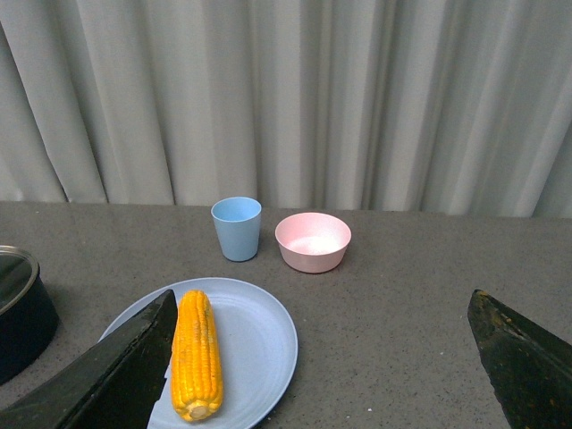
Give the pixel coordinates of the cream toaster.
no cream toaster in view

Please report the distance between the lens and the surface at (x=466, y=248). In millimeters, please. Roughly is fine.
599

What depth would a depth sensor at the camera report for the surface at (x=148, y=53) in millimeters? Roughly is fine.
599

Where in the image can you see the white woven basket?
no white woven basket visible

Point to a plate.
(x=260, y=340)

